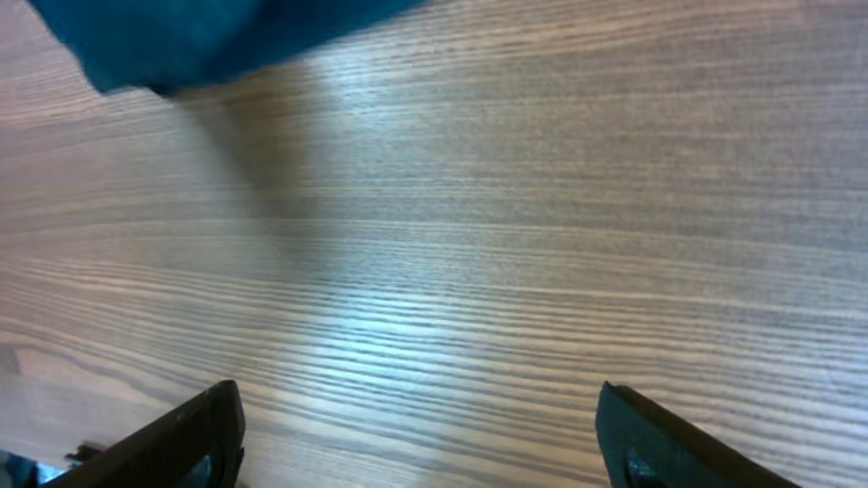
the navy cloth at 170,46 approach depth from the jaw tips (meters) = 0.22
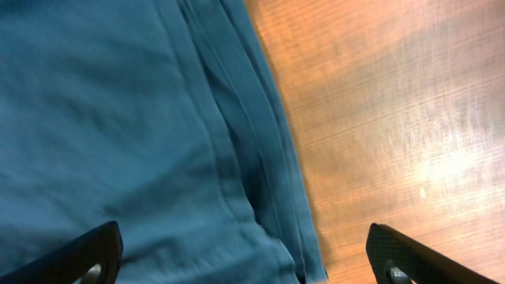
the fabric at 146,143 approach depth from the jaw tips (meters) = 0.07
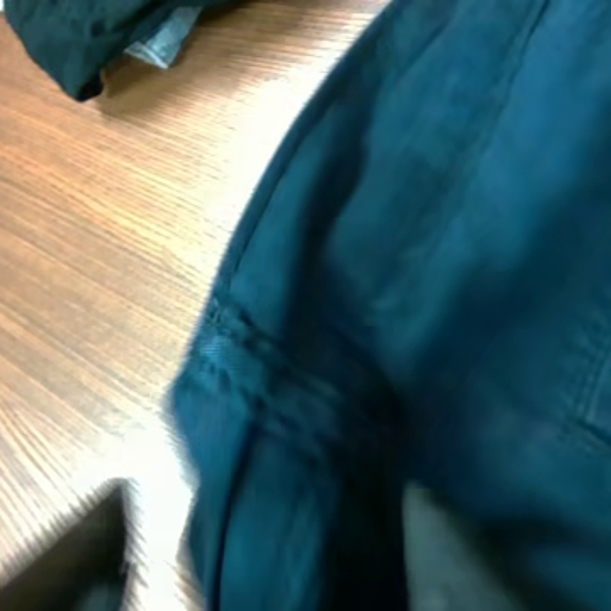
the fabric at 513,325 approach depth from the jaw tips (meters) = 0.09
